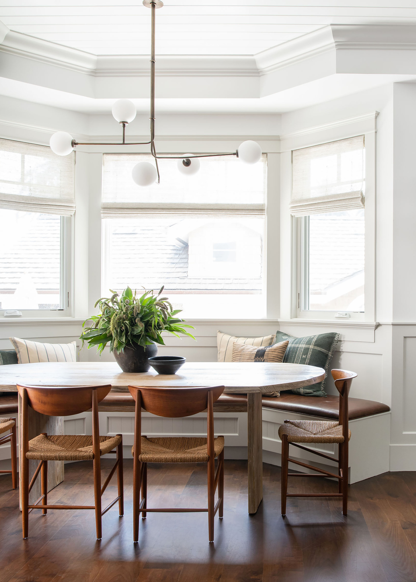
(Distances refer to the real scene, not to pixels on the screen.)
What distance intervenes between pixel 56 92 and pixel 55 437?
282 centimetres

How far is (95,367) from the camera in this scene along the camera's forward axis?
3.13m

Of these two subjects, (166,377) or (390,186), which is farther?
(390,186)

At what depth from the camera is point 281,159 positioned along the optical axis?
14.1 feet

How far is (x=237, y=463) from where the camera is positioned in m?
3.60

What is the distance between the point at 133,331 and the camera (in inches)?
109

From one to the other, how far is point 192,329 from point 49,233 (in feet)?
5.18

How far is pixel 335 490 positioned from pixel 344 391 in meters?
0.77

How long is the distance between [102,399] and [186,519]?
89cm

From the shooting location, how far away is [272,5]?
3125 millimetres

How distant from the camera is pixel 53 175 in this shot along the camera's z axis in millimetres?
4211

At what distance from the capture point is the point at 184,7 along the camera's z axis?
3.13m

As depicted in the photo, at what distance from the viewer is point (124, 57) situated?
384 centimetres

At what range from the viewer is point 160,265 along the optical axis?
4.41 m

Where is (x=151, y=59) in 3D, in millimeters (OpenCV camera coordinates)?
(-375, -1535, 3076)

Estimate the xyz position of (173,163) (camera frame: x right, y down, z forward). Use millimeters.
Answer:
(-327, -1193, 4348)

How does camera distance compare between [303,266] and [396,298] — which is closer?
[396,298]

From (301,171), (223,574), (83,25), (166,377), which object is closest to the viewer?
(223,574)

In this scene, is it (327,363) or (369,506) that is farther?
(327,363)

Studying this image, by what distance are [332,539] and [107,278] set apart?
293 cm

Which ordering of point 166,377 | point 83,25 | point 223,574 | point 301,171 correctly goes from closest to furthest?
point 223,574 → point 166,377 → point 83,25 → point 301,171

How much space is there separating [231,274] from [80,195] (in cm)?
159

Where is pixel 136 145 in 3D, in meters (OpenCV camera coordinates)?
(-0.68, -1.37, 4.39)
